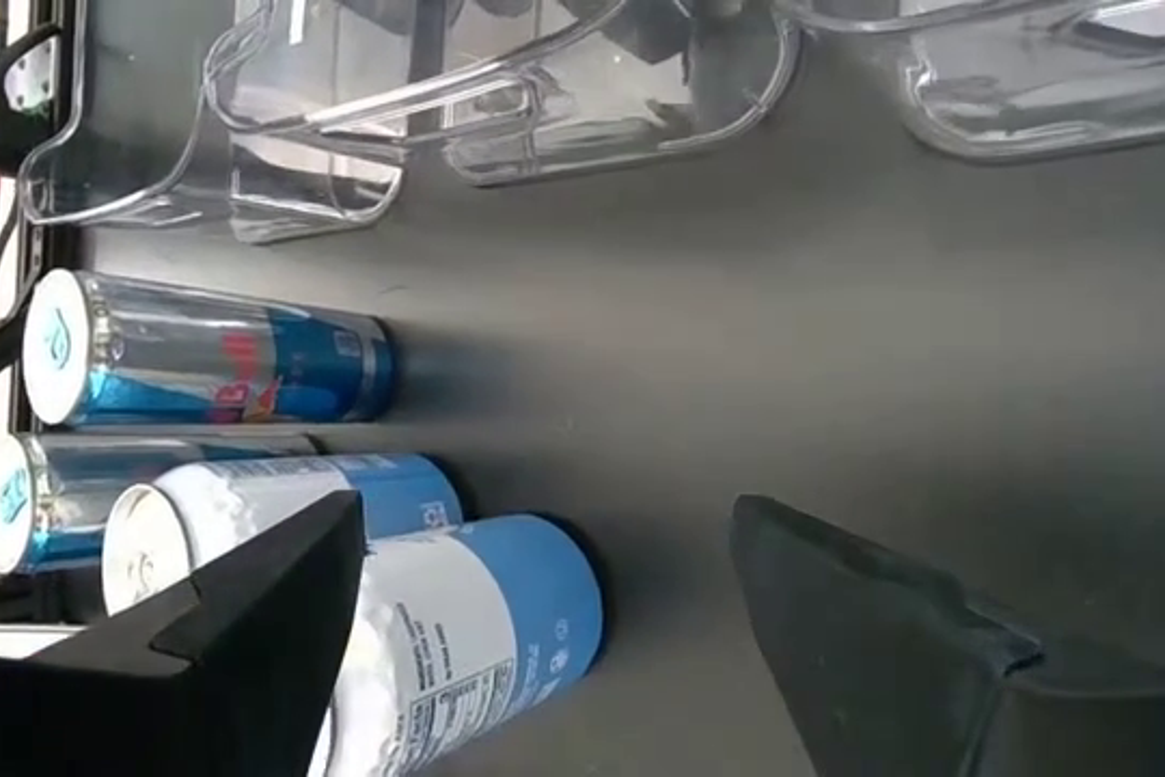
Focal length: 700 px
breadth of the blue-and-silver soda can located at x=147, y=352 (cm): 5
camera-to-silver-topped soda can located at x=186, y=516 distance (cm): 21
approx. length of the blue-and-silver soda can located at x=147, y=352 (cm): 14
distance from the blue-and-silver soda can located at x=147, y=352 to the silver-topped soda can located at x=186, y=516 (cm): 6
